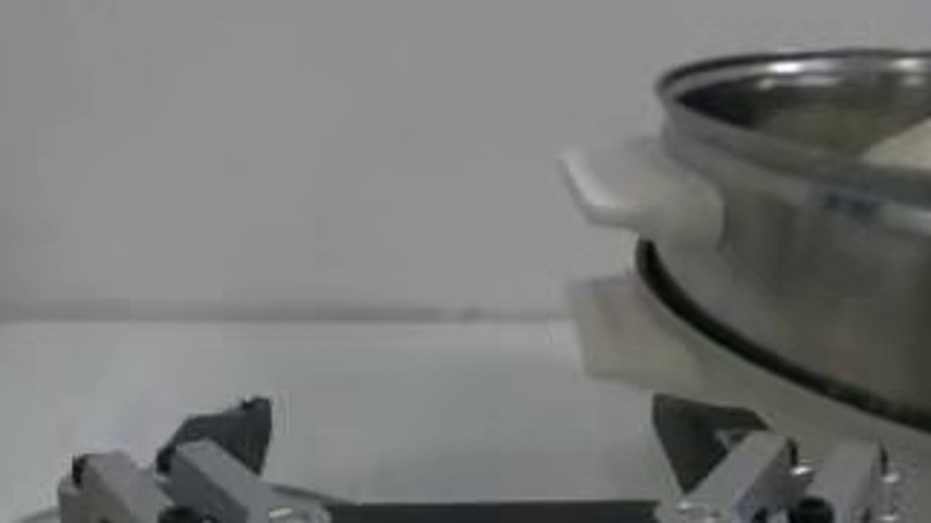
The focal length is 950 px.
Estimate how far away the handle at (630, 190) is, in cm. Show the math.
Physical size ≈ 4.9 cm
Edge pixels: (571, 190), (715, 190)
Apparent size = 715 − 571 = 144 px
Distance = focal length × physical size ÷ apparent size = 950 × 4.9 ÷ 144 = 32.3 cm
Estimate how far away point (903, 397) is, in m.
0.265
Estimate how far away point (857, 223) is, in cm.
26.5
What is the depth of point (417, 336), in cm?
67.0
